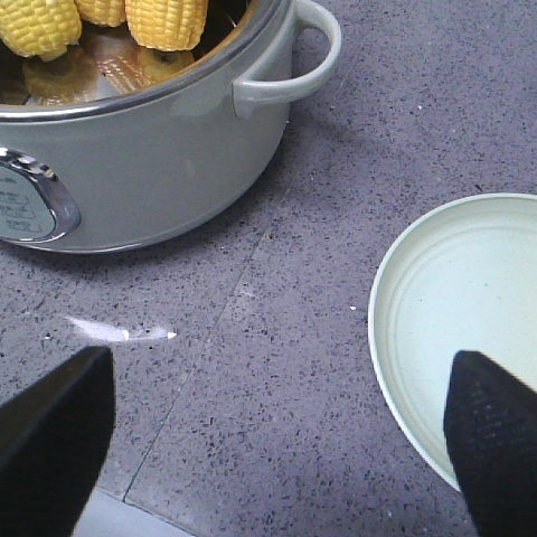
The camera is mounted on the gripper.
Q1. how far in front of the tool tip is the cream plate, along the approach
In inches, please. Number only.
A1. 8.7

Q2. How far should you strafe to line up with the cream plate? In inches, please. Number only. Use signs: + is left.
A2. -4.6

